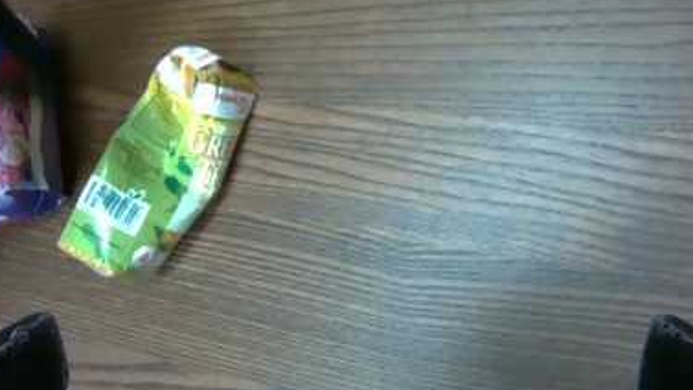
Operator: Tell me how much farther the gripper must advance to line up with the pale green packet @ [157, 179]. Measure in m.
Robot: 0.22 metres.
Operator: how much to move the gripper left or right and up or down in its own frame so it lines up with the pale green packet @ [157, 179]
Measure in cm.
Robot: Left: 11 centimetres; down: 9 centimetres.
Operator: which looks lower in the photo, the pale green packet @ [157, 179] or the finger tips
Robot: The finger tips.
